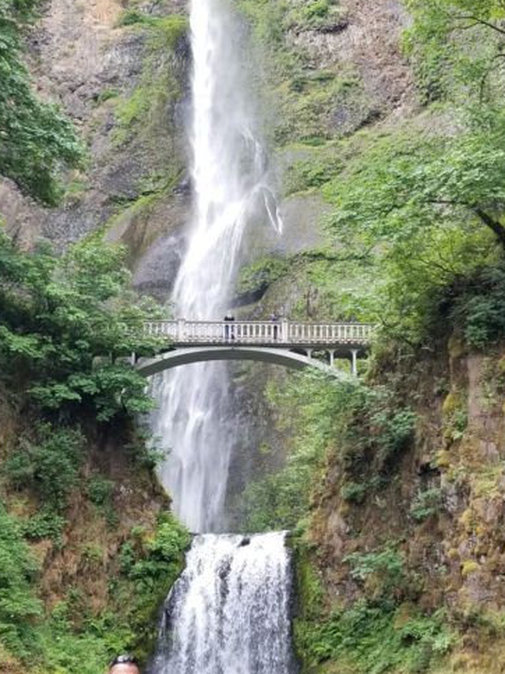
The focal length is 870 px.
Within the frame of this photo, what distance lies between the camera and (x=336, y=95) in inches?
1459

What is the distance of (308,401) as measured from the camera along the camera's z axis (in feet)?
66.6

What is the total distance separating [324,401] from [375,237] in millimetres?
4411

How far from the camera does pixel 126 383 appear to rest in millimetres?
18506

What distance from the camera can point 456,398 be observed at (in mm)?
14244

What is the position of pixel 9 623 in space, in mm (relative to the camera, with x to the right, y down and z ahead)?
(-3915, 4609, 13755)

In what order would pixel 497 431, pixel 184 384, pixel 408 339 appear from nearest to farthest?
pixel 497 431
pixel 408 339
pixel 184 384

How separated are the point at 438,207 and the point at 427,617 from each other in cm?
666

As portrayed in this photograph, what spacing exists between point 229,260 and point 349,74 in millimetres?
11334

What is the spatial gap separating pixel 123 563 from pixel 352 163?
68.2 ft

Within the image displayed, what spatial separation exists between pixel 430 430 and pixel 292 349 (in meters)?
9.45

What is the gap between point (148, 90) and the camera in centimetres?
3957

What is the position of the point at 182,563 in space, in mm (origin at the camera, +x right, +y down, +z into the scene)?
(-1448, 4661, 17639)

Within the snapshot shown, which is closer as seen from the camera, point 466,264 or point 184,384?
point 466,264

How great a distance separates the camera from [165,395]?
29427 mm

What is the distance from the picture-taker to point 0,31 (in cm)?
1634

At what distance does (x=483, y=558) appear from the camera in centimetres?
1236

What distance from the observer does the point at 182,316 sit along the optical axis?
29912 mm

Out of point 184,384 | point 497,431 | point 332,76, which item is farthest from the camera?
point 332,76

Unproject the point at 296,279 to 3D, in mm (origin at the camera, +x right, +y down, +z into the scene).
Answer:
(1516, -1941, 29946)

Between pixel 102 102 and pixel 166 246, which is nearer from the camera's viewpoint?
pixel 166 246

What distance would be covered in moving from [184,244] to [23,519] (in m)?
18.4

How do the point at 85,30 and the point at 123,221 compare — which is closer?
the point at 123,221
